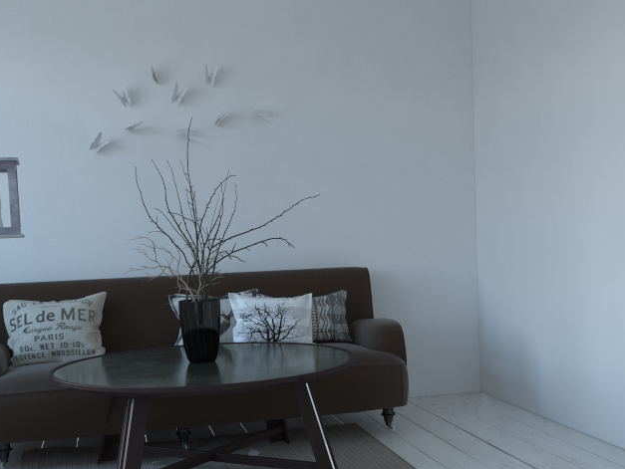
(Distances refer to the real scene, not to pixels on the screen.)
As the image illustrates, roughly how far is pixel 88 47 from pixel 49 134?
528mm

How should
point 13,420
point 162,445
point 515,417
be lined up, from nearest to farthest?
point 13,420 < point 162,445 < point 515,417

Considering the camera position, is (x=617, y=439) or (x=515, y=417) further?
(x=515, y=417)

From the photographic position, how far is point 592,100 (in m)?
4.16

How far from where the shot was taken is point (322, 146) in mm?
5280

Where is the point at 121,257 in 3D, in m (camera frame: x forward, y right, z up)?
(5.01, -1.08, -0.13)

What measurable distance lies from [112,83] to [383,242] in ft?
5.93

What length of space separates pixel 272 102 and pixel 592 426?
254 cm

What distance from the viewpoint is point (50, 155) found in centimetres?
493

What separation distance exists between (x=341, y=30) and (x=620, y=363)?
256cm

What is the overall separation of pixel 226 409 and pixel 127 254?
130 cm

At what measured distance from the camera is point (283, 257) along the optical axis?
5.22 meters

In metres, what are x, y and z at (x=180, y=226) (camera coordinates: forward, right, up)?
(5.09, -0.75, 0.04)

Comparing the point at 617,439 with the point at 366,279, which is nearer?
the point at 617,439

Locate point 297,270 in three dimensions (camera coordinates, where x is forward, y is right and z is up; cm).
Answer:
(504, -8, -21)

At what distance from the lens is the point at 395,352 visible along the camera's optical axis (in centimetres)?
452

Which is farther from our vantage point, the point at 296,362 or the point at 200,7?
the point at 200,7

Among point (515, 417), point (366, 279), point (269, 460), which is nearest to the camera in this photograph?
point (269, 460)

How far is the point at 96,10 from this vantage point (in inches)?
197

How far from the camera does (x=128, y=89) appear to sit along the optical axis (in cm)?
503

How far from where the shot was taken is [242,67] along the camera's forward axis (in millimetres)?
5178

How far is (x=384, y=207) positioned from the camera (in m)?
5.36

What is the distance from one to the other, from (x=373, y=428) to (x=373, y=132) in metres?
1.80
